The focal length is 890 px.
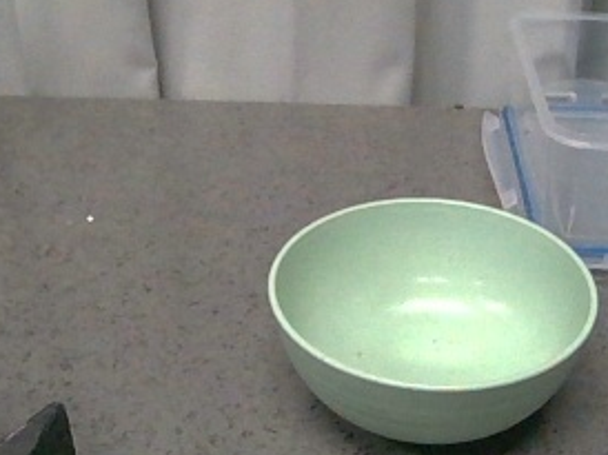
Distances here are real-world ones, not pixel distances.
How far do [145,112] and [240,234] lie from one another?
214 millimetres

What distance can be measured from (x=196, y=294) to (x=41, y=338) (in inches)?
3.25

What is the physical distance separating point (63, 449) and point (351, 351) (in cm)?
32.4

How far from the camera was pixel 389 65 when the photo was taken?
68.3 centimetres

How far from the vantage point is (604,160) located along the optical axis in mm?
465

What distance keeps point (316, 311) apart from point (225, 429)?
67 millimetres

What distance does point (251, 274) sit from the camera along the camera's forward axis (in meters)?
0.50

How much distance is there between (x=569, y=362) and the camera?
33.8cm

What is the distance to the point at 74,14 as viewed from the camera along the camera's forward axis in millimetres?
670

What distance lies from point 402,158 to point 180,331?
9.49 inches

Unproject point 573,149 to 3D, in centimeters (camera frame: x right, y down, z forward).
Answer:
(14.3, -4.1, 46.4)

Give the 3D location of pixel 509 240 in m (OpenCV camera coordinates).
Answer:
(0.099, 0.006, 0.422)

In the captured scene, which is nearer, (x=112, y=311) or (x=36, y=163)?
(x=112, y=311)

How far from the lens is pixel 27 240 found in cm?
53.4

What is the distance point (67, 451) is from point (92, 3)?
607 millimetres

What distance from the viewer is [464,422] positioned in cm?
33.3

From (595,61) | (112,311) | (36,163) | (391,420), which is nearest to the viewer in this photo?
(391,420)

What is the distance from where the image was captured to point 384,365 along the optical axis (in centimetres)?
41.6

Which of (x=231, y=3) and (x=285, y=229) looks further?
(x=231, y=3)

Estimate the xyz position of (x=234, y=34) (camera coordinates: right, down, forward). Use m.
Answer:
(-0.053, -0.147, 0.676)

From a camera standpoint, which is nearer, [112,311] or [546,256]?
[546,256]

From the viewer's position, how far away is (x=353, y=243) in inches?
16.79

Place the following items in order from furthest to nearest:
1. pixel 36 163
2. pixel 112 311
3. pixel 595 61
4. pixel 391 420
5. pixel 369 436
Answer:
1. pixel 595 61
2. pixel 36 163
3. pixel 112 311
4. pixel 369 436
5. pixel 391 420
